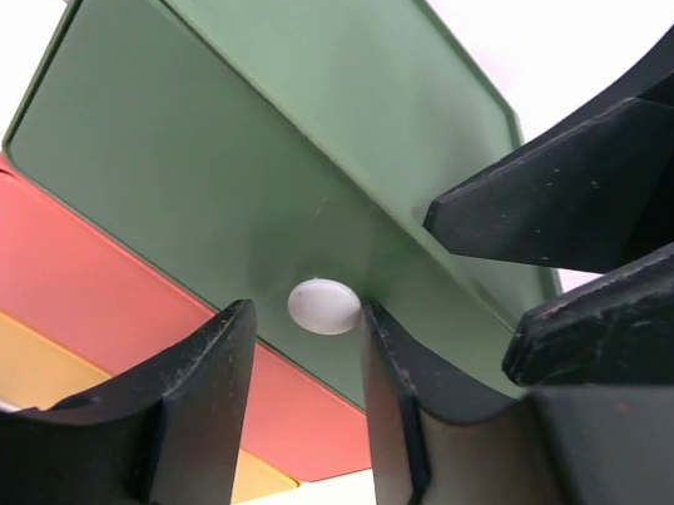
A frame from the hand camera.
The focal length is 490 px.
Does the point at (346,58) appear closer to the camera than the point at (263,208) in this picture?
[a] Yes
[b] No
b
Is the separation between the point at (1,212) and the camera under 14 inches?
[a] Yes
[b] No
a
Give the depth of the point at (614,23) relative to the camera.
[a] 10.3 inches
[b] 6.7 inches
[c] 16.0 inches
c
which is deeper the point at (531,43) or the point at (293,191)
[a] the point at (293,191)
[b] the point at (531,43)
b
